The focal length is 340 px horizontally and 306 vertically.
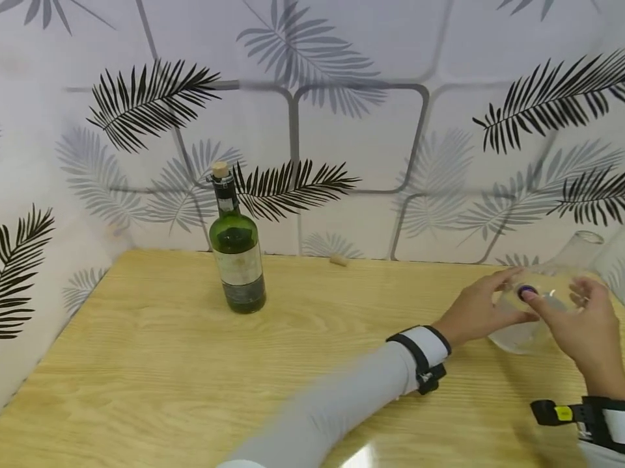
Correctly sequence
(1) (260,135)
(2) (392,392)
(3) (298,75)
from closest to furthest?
(2) (392,392)
(3) (298,75)
(1) (260,135)

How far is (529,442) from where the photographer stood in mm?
459

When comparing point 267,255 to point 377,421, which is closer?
point 377,421

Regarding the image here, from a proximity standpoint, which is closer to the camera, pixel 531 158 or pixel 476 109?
pixel 476 109

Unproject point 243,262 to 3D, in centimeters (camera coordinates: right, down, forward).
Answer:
(-10.7, 4.8, 51.2)

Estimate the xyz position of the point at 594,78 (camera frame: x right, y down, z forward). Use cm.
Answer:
(36.7, -22.5, 46.3)

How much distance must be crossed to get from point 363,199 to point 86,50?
1.616ft

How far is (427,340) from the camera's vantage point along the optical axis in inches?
17.20

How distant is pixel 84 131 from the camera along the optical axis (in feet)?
1.79

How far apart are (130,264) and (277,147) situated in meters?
0.44

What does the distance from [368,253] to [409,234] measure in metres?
0.10

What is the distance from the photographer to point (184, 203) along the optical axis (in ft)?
2.10

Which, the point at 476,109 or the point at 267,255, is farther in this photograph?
the point at 267,255

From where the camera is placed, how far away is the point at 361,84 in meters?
0.47

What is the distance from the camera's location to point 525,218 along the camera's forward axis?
631 millimetres

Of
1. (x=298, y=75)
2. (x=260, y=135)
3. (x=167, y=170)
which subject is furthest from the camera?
(x=167, y=170)

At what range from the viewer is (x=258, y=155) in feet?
1.84

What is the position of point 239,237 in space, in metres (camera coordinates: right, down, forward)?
(-0.111, 0.005, 0.504)

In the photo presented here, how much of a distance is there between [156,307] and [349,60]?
0.56m

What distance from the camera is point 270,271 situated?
0.69m

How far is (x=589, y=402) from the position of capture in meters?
0.38

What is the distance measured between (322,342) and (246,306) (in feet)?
0.49

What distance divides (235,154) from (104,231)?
36.3 centimetres
